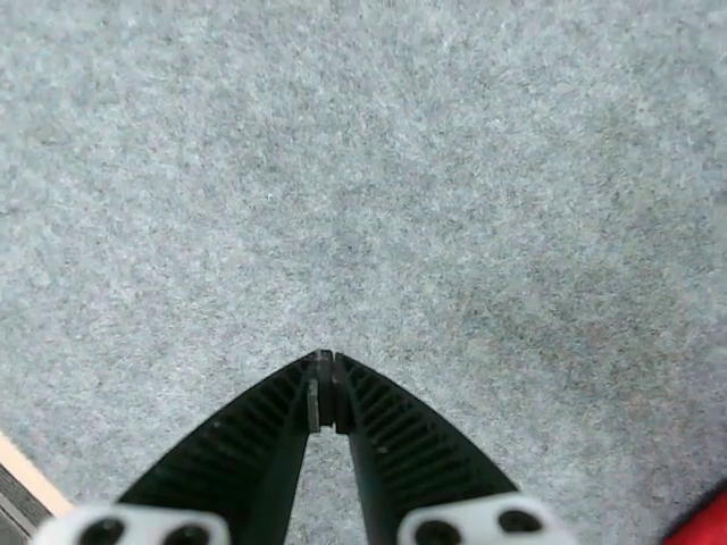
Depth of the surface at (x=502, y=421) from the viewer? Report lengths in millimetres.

221 mm

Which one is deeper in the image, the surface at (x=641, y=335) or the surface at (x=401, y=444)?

the surface at (x=641, y=335)

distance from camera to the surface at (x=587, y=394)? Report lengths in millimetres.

217 mm

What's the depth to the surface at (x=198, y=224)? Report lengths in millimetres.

212 mm

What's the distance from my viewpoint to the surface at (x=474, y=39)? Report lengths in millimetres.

194 mm

